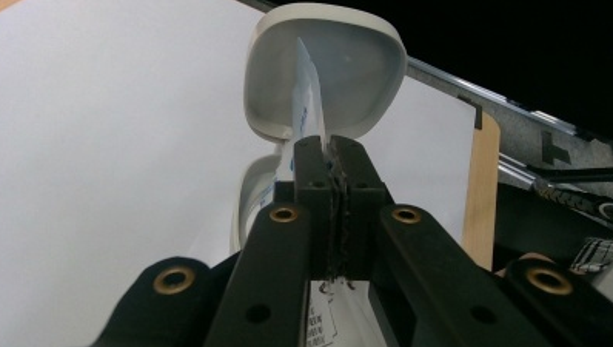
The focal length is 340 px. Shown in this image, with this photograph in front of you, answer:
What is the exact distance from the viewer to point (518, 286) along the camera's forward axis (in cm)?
6.1

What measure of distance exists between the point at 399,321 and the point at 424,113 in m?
0.36

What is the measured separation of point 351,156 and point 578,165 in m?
1.88

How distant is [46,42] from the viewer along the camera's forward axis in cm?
32.6

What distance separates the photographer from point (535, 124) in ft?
5.35

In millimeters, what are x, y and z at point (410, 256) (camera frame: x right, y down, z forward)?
(20, 16, 65)

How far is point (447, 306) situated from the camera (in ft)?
0.18

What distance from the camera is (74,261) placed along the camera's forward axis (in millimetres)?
229

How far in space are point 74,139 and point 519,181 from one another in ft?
5.05

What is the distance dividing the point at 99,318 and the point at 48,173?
123 mm

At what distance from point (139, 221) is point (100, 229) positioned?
2.6 centimetres

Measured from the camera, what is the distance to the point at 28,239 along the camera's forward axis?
0.23 m

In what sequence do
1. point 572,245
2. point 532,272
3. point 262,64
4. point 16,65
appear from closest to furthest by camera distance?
point 532,272 < point 262,64 < point 16,65 < point 572,245

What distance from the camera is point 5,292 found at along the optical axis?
8.33 inches

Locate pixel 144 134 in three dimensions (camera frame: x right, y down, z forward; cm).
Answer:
(-14.4, -3.4, 29.4)

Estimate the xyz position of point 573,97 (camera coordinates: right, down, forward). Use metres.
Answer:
(1.115, -0.315, 1.392)

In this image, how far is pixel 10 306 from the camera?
8.20 inches

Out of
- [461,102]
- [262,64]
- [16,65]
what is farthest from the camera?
[461,102]

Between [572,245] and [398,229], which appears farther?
[572,245]

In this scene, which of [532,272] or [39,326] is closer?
[532,272]

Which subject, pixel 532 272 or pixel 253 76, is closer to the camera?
pixel 532 272

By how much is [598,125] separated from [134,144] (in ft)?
6.22

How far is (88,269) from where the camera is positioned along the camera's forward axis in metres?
0.23
